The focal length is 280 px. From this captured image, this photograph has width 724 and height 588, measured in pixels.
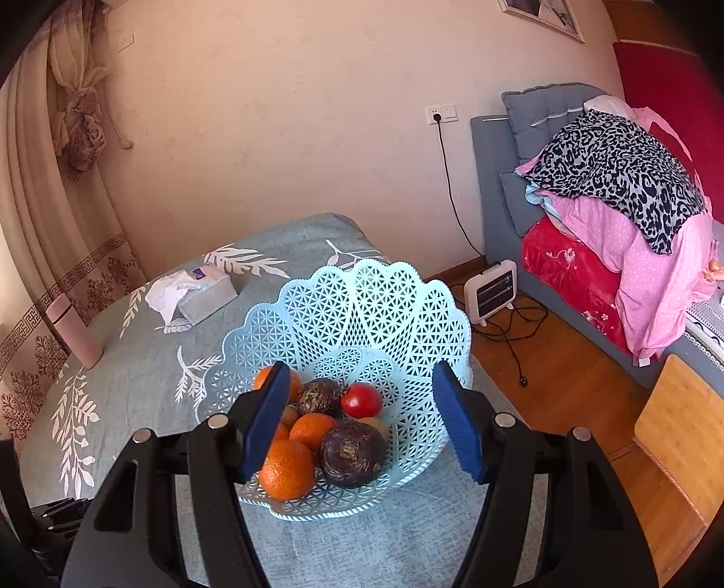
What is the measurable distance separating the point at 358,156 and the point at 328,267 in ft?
3.331

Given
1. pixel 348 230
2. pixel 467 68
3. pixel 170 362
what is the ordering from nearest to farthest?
pixel 170 362 → pixel 348 230 → pixel 467 68

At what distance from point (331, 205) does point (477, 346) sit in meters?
0.894

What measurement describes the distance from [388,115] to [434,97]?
268 millimetres

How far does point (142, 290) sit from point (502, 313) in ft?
4.678

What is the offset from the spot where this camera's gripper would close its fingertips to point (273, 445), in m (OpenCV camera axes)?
(-0.050, 0.049, 0.010)

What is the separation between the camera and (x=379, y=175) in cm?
116.7

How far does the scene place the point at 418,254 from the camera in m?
1.425

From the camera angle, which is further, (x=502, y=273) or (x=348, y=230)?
(x=502, y=273)

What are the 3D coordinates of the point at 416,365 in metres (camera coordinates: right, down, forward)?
(0.045, 0.053, 0.209)

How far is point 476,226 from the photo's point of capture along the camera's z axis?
144.5 centimetres

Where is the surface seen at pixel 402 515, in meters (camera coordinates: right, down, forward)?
(0.026, 0.132, 0.129)

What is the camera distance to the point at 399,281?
23.5 centimetres

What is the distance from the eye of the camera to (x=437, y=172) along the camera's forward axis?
4.042 ft

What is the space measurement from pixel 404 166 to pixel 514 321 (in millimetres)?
898

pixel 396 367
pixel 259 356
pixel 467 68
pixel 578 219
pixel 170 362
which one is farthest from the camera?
pixel 467 68

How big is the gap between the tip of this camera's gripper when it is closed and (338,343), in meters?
0.138

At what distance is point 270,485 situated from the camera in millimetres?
123

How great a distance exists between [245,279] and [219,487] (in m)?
0.446

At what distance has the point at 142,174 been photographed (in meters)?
0.828

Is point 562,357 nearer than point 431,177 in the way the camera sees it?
Yes

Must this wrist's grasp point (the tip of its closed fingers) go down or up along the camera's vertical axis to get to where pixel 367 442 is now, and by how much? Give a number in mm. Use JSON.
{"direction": "down", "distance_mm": 46}

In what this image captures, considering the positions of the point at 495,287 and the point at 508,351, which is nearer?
the point at 508,351

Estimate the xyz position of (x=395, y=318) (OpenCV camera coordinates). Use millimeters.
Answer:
(32, 19, 240)

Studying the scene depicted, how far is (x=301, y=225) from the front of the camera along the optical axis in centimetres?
55.4

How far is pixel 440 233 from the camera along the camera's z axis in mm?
1405

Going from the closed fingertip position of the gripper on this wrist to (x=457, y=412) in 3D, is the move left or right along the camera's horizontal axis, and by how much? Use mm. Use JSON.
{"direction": "right", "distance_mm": 32}
